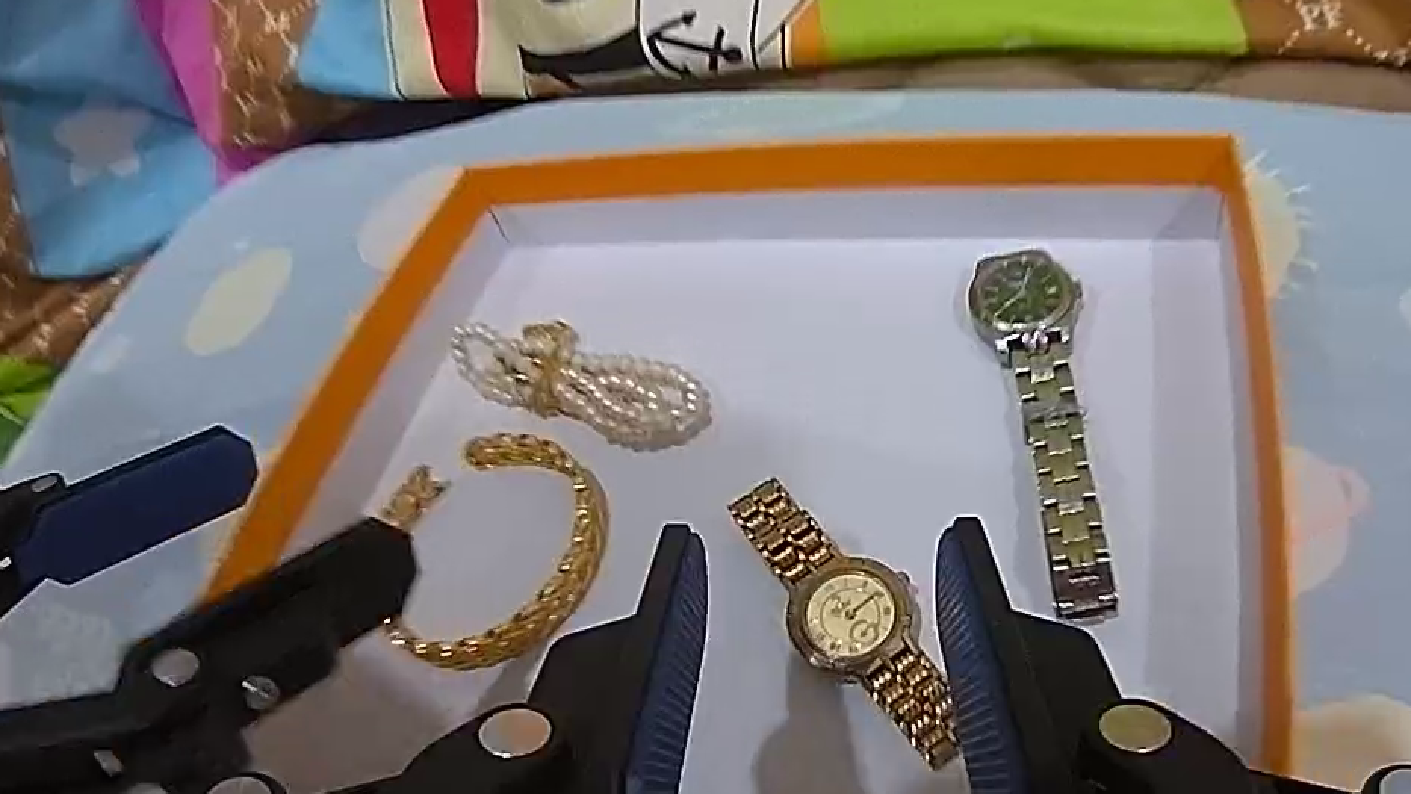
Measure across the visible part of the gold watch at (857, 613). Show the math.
Real size ≈ 2.2 cm
Opposite edges: (814, 665), (892, 571)
Apparent size = √((892 − 814)² + (665 − 571)²) = 122 px
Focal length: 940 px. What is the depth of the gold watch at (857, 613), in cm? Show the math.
Depth = focal length × real size / apparent size = 940 × 2.2 / 122 = 17.0 cm
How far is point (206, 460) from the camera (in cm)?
16.6
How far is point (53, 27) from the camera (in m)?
0.40
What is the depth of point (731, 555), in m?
0.19
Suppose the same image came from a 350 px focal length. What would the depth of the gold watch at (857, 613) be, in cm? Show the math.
Depth = focal length × real size / apparent size = 350 × 2.2 / 122 = 6.3 cm
